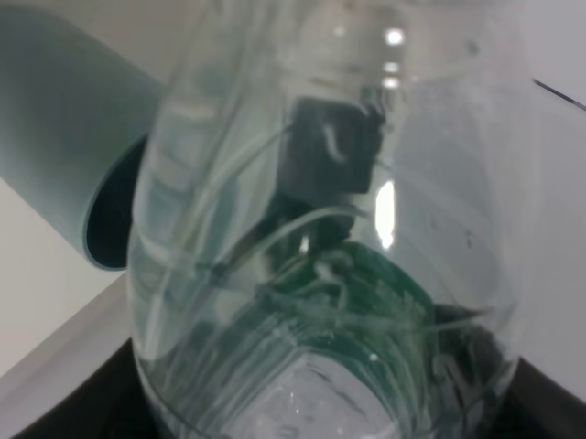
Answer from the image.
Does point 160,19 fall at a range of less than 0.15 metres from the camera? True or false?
False
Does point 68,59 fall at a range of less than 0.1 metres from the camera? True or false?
False
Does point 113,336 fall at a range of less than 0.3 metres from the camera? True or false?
False
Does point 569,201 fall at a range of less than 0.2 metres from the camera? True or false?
False
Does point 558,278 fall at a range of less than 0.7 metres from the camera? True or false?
True
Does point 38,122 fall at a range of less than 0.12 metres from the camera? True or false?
False
